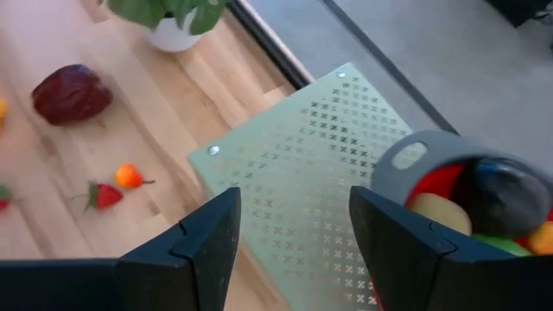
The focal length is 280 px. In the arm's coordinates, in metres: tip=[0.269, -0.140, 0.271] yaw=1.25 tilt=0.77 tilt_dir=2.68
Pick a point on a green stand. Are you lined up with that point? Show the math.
Green stand: pixel (311, 173)
Going straight down, the gripper lands at: (265, 241)
Gap right in the picture ≈ 0.044 m
Gap up in the picture ≈ 0.064 m
Picture right, in the arm's axes = (cos(yaw), sin(yaw)) = (cos(1.25), sin(1.25)) = (0.315, 0.949)
Picture up, in the arm's axes = (-sin(yaw), cos(yaw)) = (-0.949, 0.315)
Move = gap right × picture right + gap up × picture up = 0.044 × (0.315, 0.949) + 0.064 × (-0.949, 0.315) = (-0.047, 0.062) m
Target = tip + move = (0.269, -0.140) + (-0.047, 0.062) = (0.222, -0.078) m
Length of the move = √((-0.047)² + 0.062²) = 0.078 m
Lined up (within 0.02 m)? 0.078 ≥ 0.02, so no
